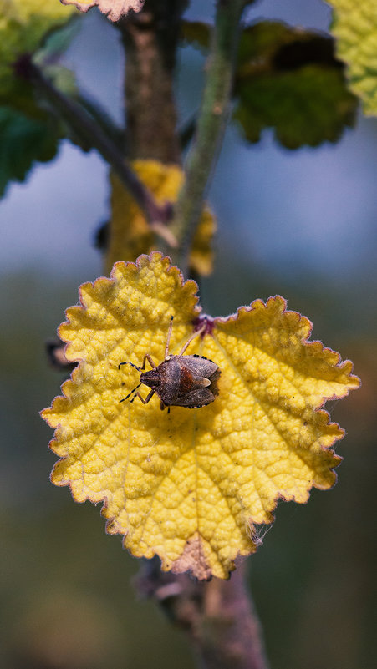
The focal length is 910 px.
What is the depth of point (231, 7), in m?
0.160
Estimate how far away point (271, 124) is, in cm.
20.8
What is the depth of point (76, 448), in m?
0.137
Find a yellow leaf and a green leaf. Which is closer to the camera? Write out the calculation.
Yellow leaf: at (205, 445), depth ≈ 14.3 cm
Green leaf: at (291, 87), depth ≈ 20.1 cm
Comparison: 14.3 < 20.1
Answer: yellow leaf
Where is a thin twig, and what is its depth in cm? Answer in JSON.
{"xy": [96, 142], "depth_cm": 16.6}
